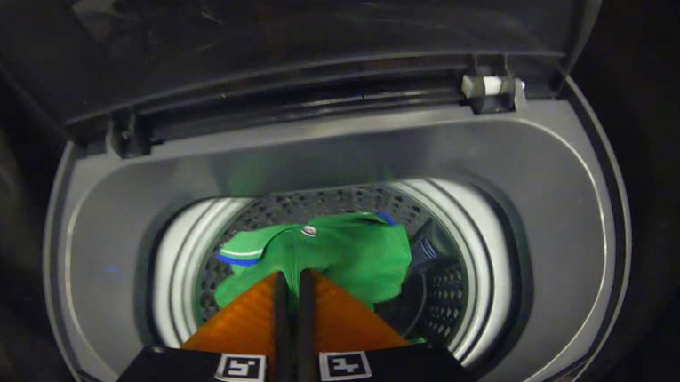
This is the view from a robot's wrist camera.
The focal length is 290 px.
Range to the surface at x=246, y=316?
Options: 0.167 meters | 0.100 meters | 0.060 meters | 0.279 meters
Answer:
0.100 meters
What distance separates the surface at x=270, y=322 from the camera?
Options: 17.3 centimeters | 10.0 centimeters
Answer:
10.0 centimeters
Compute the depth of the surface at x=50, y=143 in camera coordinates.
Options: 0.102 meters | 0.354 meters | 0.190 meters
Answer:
0.354 meters
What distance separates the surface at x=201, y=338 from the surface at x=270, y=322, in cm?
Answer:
2.8 centimeters
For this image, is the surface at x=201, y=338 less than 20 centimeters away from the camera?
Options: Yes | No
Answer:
Yes
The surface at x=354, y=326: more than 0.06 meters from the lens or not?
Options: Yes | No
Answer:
Yes
